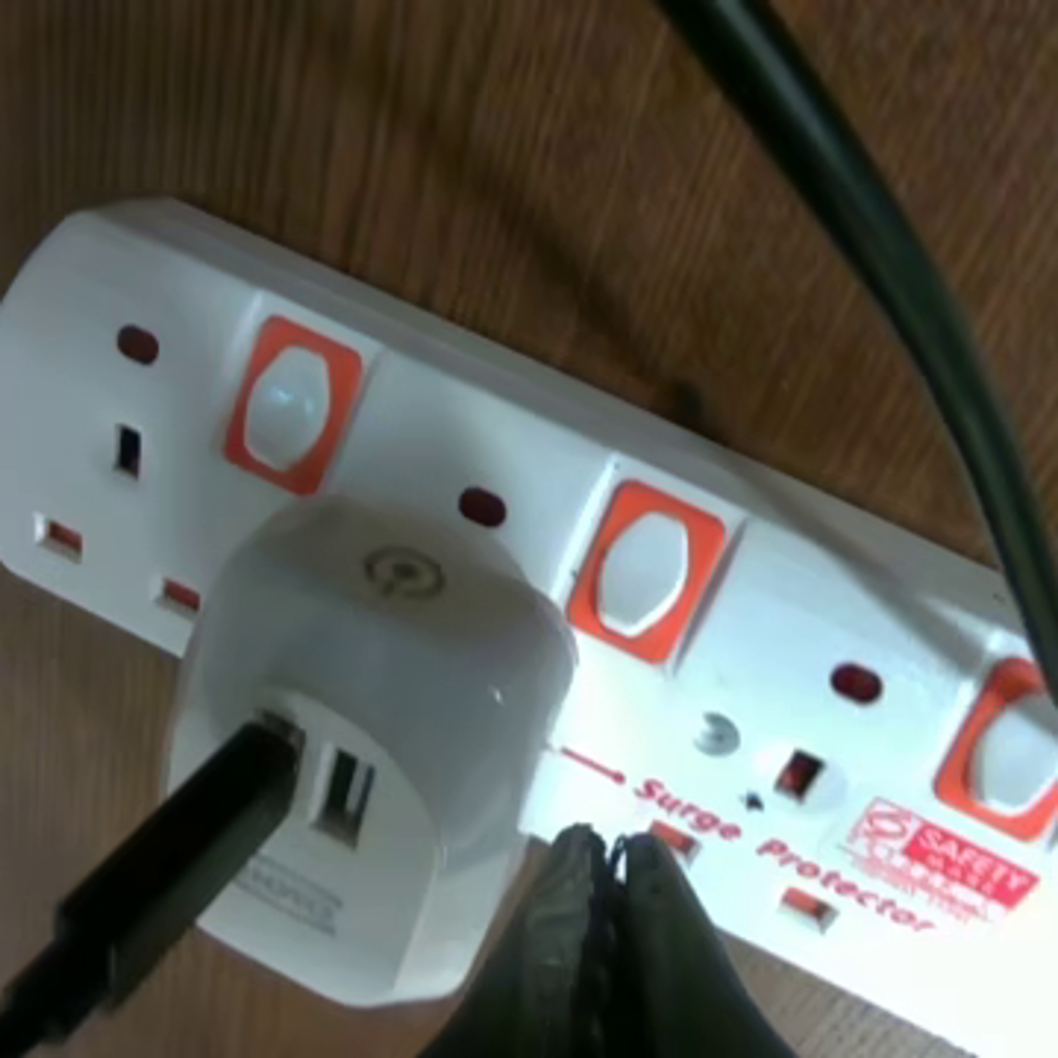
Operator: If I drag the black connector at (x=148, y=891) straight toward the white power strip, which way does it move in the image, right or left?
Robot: right
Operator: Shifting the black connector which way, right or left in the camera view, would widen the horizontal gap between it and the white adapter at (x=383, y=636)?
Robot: left
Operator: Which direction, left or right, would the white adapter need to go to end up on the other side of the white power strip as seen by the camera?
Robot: right
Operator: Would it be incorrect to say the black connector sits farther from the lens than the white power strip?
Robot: yes
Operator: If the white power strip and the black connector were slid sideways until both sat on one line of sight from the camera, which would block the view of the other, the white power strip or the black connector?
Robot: the black connector
